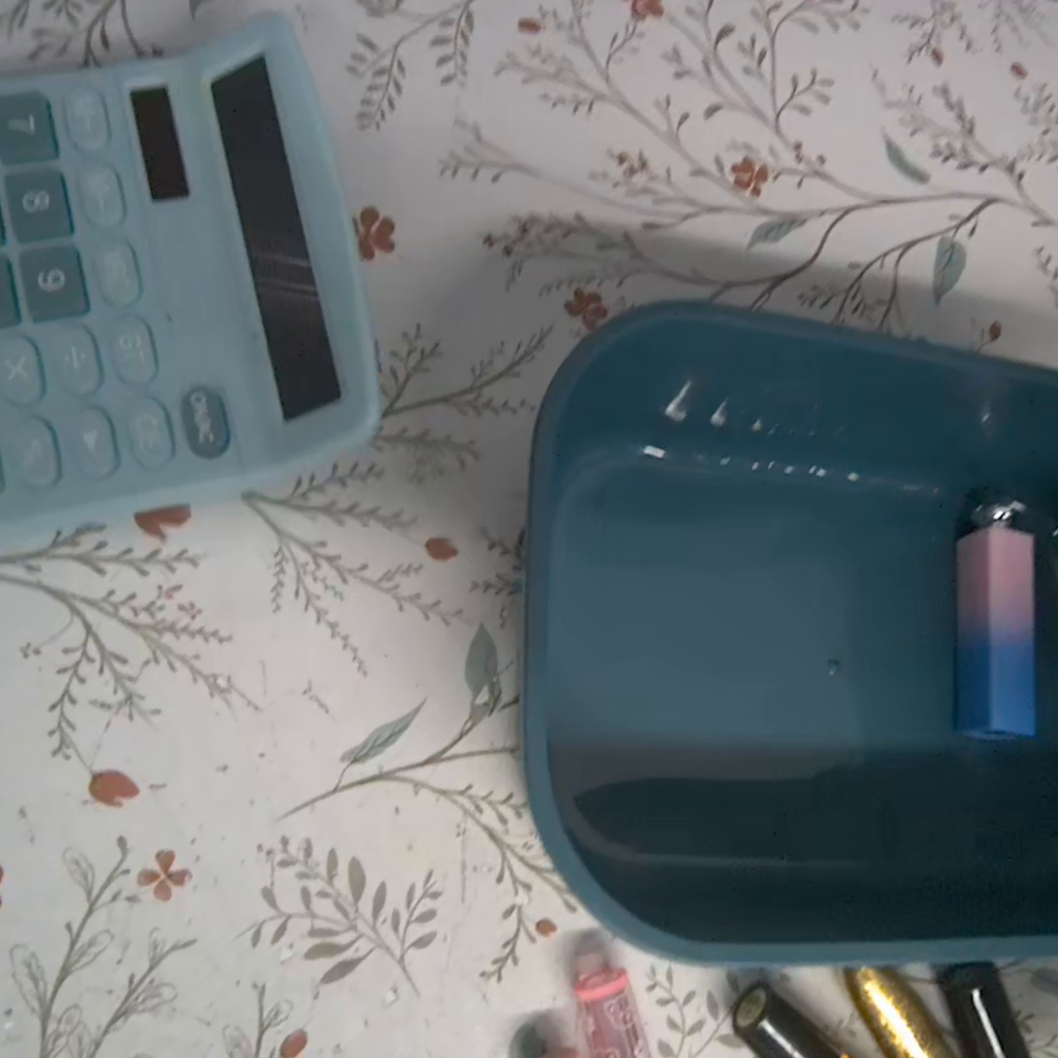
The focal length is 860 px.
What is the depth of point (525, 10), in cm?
31.2
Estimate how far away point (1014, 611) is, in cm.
30.0
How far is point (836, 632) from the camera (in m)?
0.302
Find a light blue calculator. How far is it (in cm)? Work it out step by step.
Location: (60, 259)
Opposite edges: (24, 75), (107, 518)
Size in pixels = sqrt((107 - 24)**2 + (518 - 75)**2) = 451 px
Real size ~ 11.9 cm
Depth = focal length * real size / size in pixels = 860 * 11.9 / 451 = 22.7 cm
